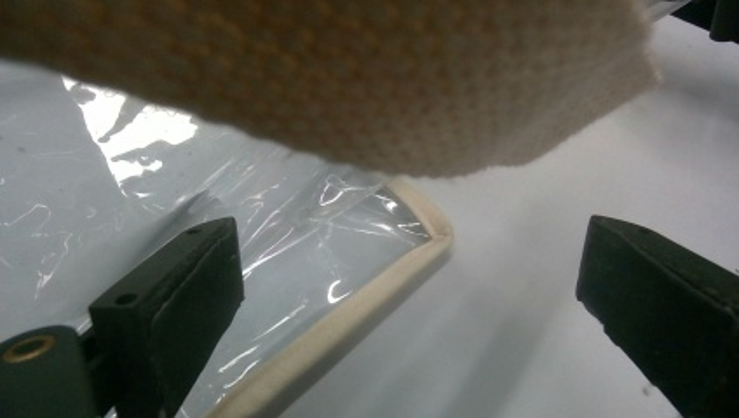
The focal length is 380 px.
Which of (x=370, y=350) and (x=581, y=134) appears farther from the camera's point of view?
(x=581, y=134)

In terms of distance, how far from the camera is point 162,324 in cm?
6.2

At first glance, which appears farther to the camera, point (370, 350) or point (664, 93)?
point (664, 93)

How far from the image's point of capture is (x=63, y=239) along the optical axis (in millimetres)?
143

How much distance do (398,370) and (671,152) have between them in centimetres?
26.6

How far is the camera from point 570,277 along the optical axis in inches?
7.07

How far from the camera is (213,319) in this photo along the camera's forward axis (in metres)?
0.081

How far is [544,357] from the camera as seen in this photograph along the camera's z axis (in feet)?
0.495

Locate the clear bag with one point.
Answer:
(262, 253)

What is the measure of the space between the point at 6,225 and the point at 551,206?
0.248 metres

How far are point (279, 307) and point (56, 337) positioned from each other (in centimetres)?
8.5

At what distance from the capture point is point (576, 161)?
0.241m

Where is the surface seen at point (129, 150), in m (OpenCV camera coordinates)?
(-0.112, -0.027, 0.175)

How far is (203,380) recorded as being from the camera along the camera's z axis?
0.117m

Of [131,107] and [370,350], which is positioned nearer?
[370,350]

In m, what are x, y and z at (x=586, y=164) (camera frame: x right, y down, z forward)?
(0.138, -0.029, 0.240)

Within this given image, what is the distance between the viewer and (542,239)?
0.192 metres

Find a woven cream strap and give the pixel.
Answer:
(349, 79)

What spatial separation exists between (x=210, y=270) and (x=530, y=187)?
0.187 meters
